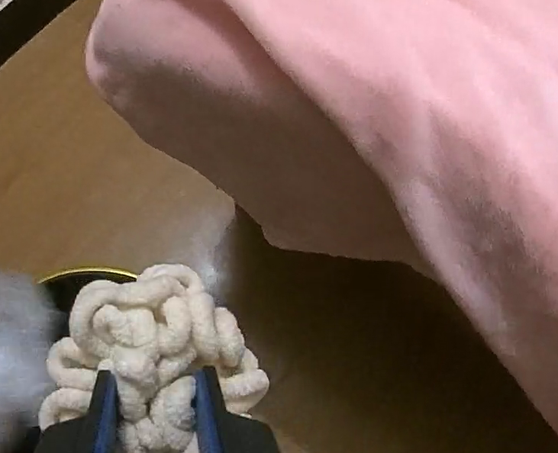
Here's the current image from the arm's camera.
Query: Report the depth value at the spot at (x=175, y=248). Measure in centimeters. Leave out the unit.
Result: 63.4
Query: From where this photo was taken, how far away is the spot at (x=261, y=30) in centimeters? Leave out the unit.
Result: 19.8
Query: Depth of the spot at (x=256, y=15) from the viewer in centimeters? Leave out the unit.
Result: 19.9
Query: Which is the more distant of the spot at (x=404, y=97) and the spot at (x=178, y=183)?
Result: spot at (x=178, y=183)
